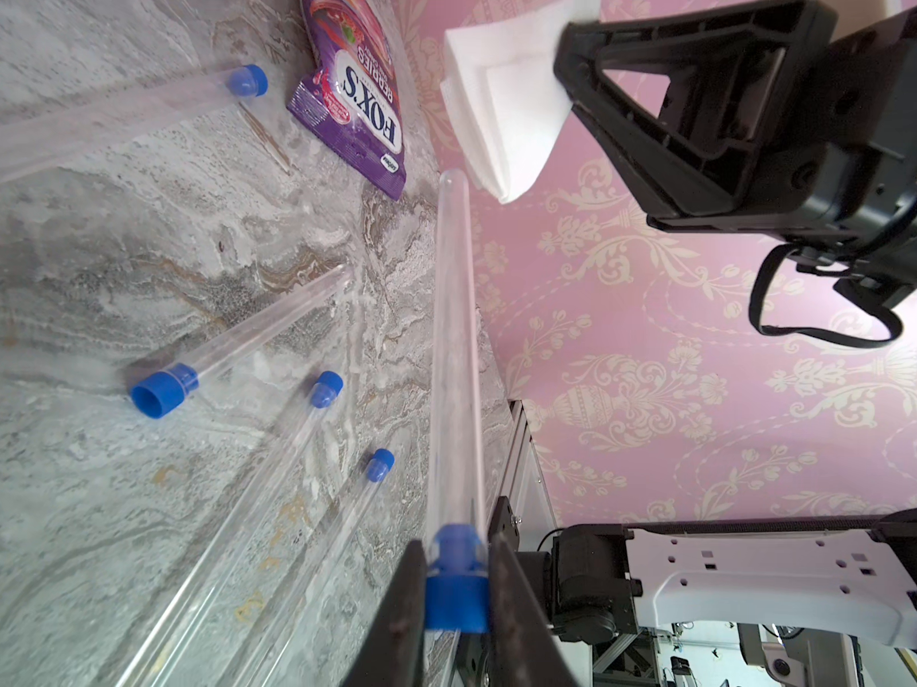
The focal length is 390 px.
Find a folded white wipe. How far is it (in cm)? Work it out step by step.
Location: (502, 107)
Endpoints: (445, 68), (571, 108)
Size in the image = √((571 − 445)² + (108 − 68)²) = 132 px
Real size ≈ 4.7 cm
Depth = focal length × real size / size in the image = 390 × 4.7 / 132 = 13.9 cm
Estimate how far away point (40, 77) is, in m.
0.15
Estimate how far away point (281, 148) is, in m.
0.26
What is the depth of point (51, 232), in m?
0.14
